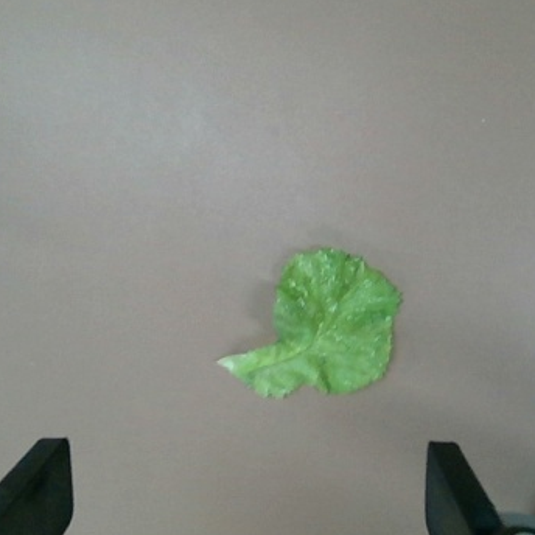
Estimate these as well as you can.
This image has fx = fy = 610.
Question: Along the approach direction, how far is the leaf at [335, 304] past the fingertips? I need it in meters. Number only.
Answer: 0.371

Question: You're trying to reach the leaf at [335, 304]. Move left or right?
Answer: right

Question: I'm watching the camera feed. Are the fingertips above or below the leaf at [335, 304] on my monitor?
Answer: below

